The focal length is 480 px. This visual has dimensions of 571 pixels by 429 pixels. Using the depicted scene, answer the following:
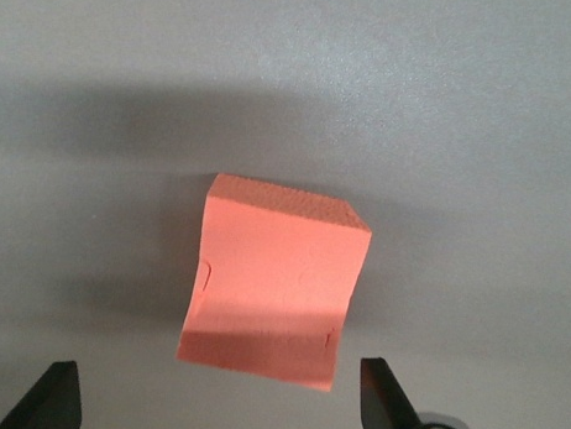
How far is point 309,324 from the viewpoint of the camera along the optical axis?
7.46 inches

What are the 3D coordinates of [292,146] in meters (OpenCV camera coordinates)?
(0.003, -0.032, 0.221)

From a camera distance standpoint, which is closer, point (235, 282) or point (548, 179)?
point (235, 282)

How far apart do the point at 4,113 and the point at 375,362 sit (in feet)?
0.629

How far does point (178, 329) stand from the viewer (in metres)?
0.240

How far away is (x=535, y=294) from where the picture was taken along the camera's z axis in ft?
0.800

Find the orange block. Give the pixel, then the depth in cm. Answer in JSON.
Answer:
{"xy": [274, 282], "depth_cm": 18.6}

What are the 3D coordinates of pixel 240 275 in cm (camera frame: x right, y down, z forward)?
(-1.8, 2.3, 18.4)

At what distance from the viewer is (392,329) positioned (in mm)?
244

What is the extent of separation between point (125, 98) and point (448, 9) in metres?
0.149

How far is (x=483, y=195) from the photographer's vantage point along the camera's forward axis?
23.1cm

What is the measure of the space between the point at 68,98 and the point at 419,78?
0.525ft

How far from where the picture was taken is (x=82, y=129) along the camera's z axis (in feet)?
0.702

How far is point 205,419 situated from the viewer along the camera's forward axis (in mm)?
250

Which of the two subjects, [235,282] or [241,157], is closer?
[235,282]

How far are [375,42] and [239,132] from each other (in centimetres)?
7.3

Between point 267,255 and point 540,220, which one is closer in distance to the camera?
point 267,255

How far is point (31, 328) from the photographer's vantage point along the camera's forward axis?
23.4 cm
